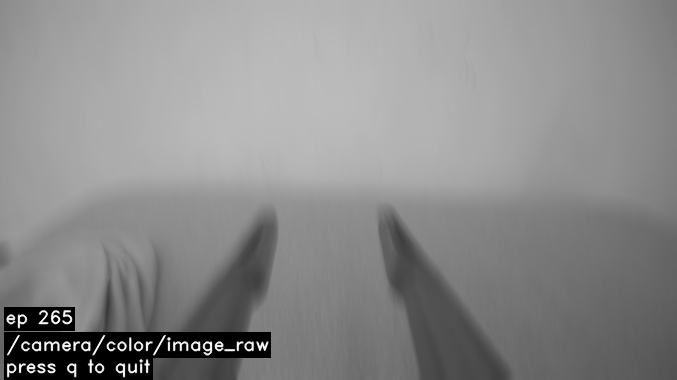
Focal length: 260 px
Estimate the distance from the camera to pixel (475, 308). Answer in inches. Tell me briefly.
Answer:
9.7 inches from the camera.
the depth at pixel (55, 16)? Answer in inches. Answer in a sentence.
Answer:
The camera is 17.1 inches from pixel (55, 16).
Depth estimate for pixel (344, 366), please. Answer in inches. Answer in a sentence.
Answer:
I'd estimate 7.9 inches.
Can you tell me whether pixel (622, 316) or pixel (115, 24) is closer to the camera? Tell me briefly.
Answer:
Should be pixel (622, 316).
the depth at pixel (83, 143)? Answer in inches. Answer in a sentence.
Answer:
It's 22.2 inches away.
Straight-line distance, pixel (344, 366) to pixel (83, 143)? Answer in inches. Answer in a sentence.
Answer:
I get 28.3 inches.
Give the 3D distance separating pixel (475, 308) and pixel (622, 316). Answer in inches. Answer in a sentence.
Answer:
I get 6.1 inches.
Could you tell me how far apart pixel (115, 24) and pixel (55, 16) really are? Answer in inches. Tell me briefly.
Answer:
Looks like 4.5 inches.
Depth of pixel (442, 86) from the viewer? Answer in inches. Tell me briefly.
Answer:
Roughly 19.8 inches.
